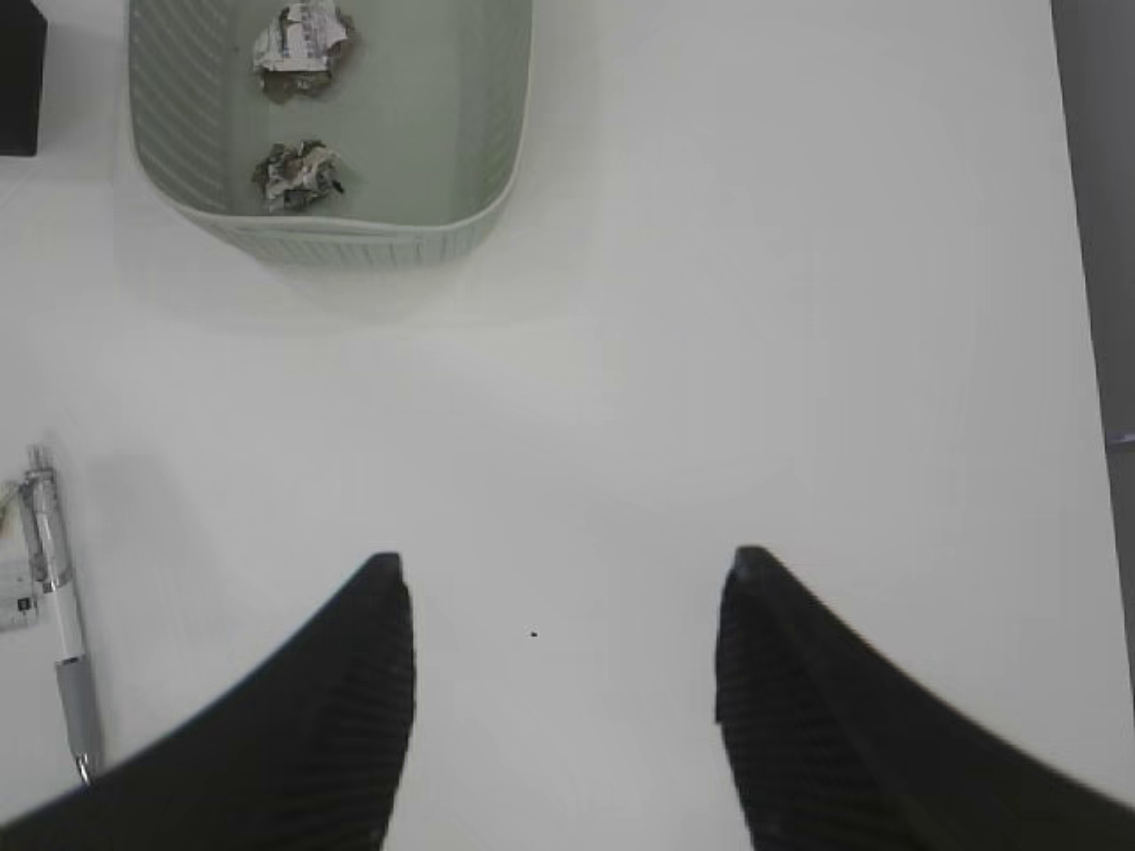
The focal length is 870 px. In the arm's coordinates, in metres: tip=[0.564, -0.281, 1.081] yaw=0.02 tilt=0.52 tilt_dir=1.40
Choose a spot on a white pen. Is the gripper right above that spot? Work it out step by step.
White pen: at (54, 587)
Where the gripper would land: (484, 496)
Error right in the picture ≈ -0.186 m
Error up in the picture ≈ -0.037 m
Picture right, in the arm's axes = (cos(yaw), sin(yaw)) = (cos(0.02), sin(0.02)) = (1.000, 0.020)
Picture up, in the arm's axes = (-sin(yaw), cos(yaw)) = (-0.020, 1.000)
Move = error right × picture right + error up × picture up = -0.186 × (1.000, 0.020) + (-0.037) × (-0.020, 1.000) = (-0.185, -0.041) m
Goal = tip + move = (0.564, -0.281) + (-0.185, -0.041) = (0.379, -0.322) m
Distance to move = √((-0.185)² + (-0.041)²) = 0.189 m
Lined up (within 0.02 m)? 0.189 ≥ 0.02, so no
